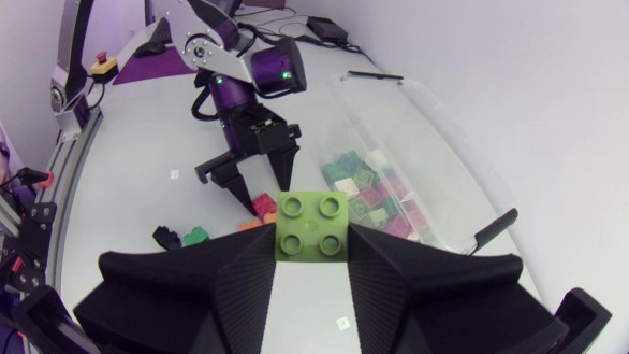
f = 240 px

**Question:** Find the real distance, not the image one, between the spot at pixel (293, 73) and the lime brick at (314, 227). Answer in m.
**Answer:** ~0.228 m

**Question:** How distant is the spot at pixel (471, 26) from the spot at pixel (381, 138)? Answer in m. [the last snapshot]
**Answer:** ~0.432 m

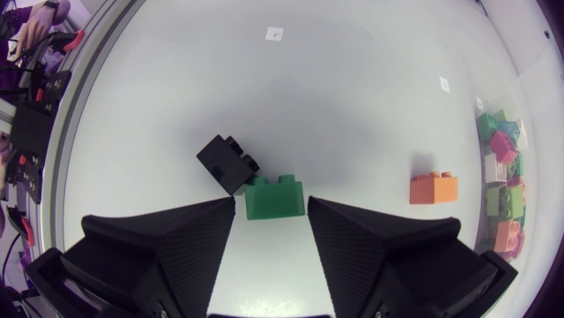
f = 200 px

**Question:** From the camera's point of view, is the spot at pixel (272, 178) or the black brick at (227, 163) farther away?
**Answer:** the spot at pixel (272, 178)

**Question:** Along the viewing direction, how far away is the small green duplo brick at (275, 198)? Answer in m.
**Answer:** ~0.106 m

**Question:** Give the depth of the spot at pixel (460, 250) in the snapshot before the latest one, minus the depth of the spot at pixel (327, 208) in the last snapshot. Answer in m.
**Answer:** 0.083 m

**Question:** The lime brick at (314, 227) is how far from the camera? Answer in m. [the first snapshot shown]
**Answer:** ~0.098 m

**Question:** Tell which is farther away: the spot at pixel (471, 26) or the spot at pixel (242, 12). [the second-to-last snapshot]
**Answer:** the spot at pixel (242, 12)

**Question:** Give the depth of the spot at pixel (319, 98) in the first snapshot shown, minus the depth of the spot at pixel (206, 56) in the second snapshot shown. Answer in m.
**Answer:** 0.439 m

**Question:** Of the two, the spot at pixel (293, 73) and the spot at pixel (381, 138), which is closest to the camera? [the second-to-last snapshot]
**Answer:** the spot at pixel (293, 73)

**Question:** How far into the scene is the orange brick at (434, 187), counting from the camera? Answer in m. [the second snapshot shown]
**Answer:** ~0.105 m

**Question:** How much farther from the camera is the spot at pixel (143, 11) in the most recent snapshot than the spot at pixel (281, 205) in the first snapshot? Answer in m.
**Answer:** 0.093 m

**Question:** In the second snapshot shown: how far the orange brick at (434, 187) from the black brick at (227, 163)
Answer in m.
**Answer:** ~0.139 m

